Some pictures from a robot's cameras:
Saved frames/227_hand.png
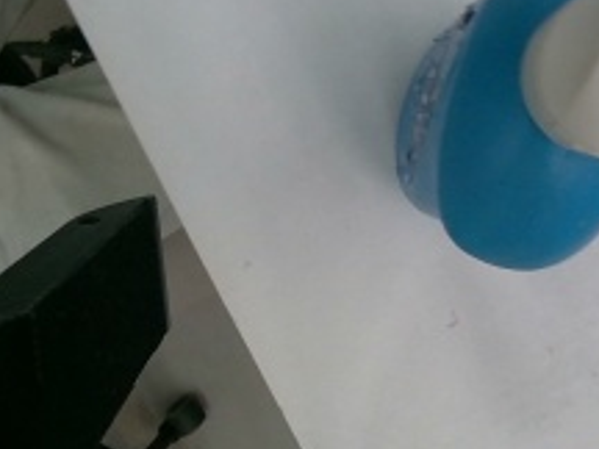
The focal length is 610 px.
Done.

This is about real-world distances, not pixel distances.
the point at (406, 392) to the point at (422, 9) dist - 19.6 cm
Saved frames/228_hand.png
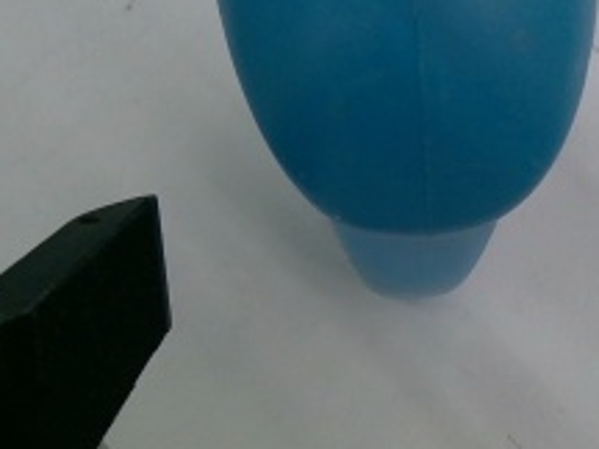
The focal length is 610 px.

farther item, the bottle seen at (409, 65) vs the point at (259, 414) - The point at (259, 414)
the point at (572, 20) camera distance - 7.0 cm
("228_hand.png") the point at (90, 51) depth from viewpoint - 26.6 cm
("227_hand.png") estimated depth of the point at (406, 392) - 31.6 cm
